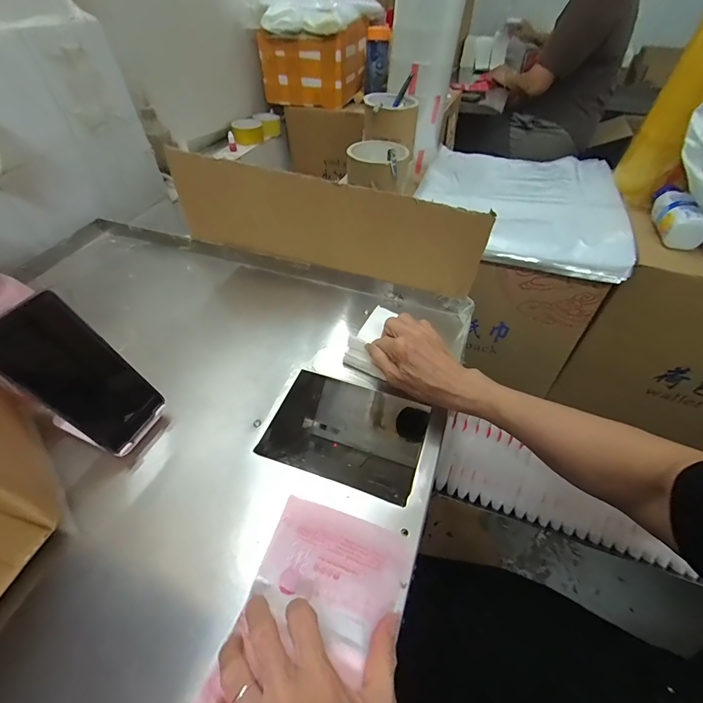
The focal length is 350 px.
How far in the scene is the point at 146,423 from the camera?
399 mm

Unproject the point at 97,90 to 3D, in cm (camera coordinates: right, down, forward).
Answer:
(-45.0, -46.2, 62.8)

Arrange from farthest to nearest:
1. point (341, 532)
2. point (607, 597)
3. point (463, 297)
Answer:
point (607, 597) > point (463, 297) > point (341, 532)

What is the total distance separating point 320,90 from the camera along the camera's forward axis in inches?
42.15

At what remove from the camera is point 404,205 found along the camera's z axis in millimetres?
448

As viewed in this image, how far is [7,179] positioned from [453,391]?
2.386 ft

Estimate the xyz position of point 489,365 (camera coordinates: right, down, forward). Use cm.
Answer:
(28.1, 2.9, 72.3)

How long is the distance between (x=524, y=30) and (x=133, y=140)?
157.5 cm

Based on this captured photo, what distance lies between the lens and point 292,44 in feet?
3.194

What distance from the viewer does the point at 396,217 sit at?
1.521ft

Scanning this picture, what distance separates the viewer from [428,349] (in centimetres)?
39.1

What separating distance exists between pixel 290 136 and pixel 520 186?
831mm

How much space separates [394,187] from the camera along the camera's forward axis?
1.831 ft

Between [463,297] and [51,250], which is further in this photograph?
[51,250]

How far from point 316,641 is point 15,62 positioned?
2.699ft

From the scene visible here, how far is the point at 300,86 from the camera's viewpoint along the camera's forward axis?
105.4cm

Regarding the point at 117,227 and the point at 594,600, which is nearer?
the point at 117,227

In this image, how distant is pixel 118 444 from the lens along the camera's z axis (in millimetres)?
378

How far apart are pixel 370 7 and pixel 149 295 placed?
3.578ft

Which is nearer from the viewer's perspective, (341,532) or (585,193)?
(341,532)

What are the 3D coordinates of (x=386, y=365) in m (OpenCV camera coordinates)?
(0.041, 0.016, 0.408)

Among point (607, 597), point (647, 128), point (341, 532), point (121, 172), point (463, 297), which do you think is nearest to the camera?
point (341, 532)

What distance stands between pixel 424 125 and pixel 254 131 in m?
0.638
